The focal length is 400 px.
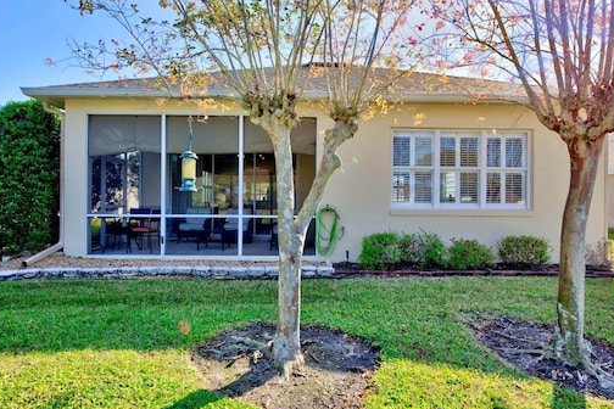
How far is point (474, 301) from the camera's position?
5.69m

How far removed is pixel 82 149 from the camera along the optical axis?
26.8 ft

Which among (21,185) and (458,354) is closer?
(458,354)

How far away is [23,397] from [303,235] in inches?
97.4

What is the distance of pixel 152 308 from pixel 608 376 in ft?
16.3

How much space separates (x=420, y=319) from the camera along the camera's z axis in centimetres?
485

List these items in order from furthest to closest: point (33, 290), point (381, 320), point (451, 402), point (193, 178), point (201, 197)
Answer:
point (201, 197), point (193, 178), point (33, 290), point (381, 320), point (451, 402)

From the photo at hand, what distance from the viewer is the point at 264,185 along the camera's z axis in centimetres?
1335

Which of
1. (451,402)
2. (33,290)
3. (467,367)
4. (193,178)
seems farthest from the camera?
(193,178)

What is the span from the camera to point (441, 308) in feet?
17.4

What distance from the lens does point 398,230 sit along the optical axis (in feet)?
27.3

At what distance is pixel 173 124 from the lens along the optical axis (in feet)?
27.9

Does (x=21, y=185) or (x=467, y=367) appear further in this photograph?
(x=21, y=185)

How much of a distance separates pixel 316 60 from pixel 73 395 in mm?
4646

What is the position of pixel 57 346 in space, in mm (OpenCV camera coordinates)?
(-2412, 1375, 3919)

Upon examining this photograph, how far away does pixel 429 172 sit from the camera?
8.52 meters

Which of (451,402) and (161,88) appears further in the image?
(161,88)

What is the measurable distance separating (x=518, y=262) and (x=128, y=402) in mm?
7649

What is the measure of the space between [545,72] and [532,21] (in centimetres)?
56

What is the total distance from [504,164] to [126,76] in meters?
7.47

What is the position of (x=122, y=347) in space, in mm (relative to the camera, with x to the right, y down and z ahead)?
(-1787, 1388, 3911)

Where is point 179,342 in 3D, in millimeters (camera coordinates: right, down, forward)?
(-1283, 1396, 4064)

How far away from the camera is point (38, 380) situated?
3.20 metres
